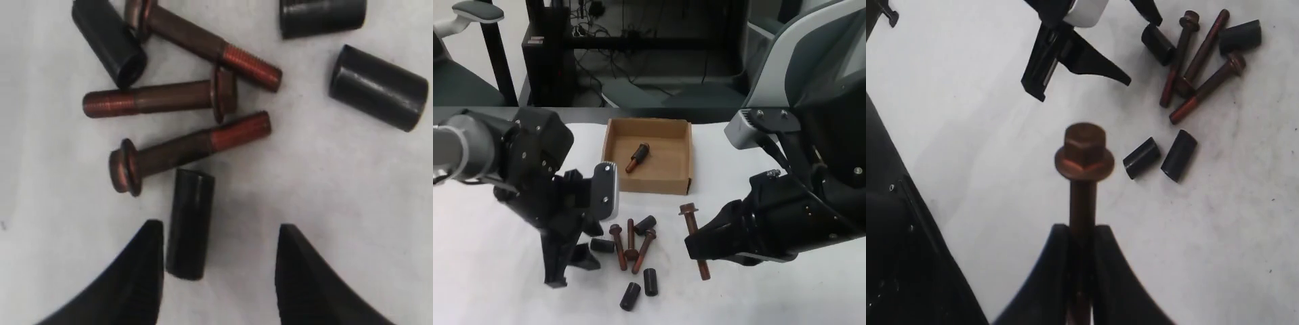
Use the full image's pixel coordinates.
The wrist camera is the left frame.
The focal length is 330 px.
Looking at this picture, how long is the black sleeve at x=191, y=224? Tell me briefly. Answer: Roughly 4.5 cm.
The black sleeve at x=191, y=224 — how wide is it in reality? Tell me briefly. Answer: It measures about 1.7 cm.
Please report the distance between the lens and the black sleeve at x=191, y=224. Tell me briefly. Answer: Approximately 13.9 cm.
